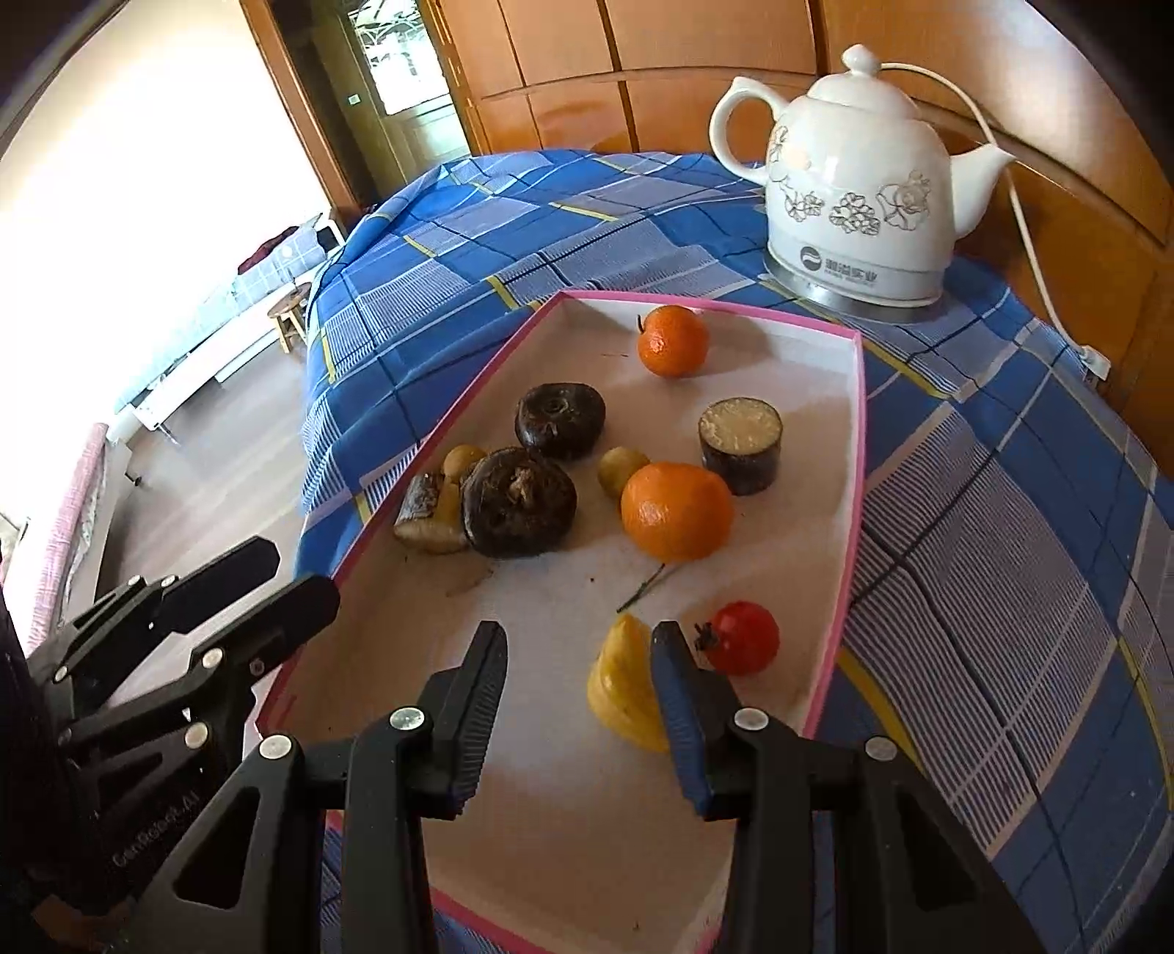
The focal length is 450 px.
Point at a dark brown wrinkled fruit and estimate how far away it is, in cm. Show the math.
Pixel: (519, 501)
Endpoints: (461, 502), (576, 502)
Size in the image = 576 - 461 = 115 px
Real size ≈ 4.6 cm
Depth = focal length · real size / size in the image = 450 · 4.6 / 115 = 18.0 cm
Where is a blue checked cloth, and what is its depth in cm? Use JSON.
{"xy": [952, 610], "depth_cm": 13.6}
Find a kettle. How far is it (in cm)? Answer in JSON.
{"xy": [870, 203], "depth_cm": 17.7}
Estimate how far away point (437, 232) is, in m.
0.504
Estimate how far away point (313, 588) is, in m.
0.119
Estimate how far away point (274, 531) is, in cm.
104.6
